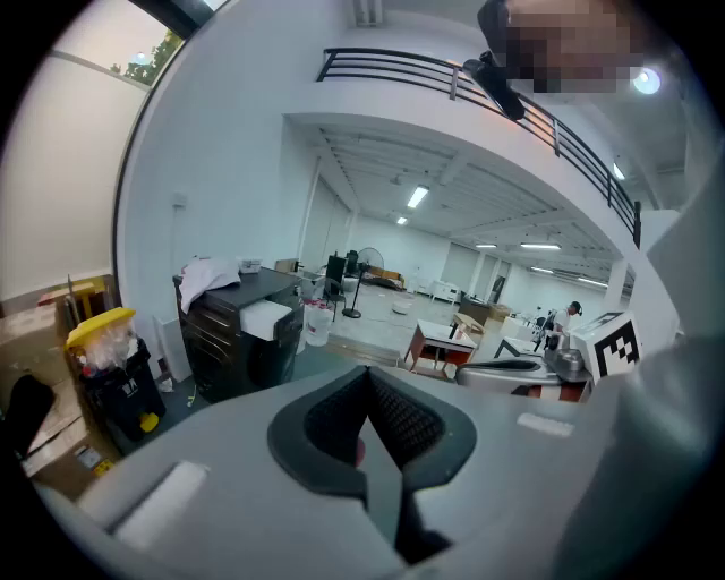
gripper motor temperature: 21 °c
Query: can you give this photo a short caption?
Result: gripper view of a spacious white workshop
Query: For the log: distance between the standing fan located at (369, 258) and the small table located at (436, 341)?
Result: Roughly 215 cm.
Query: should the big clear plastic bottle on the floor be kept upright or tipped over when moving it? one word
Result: upright
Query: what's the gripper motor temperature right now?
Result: the gripper motor is at 21 °c.
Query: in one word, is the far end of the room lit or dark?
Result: lit
